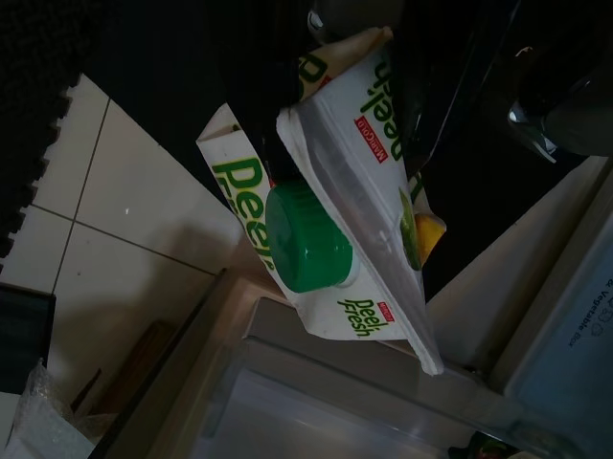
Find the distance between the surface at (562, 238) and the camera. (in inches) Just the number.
27.3
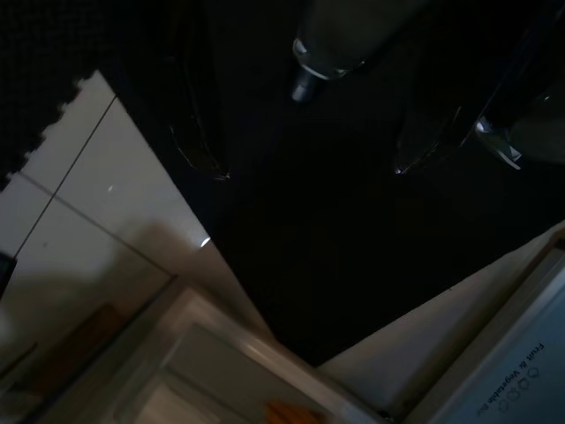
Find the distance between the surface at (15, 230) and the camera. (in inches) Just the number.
26.9
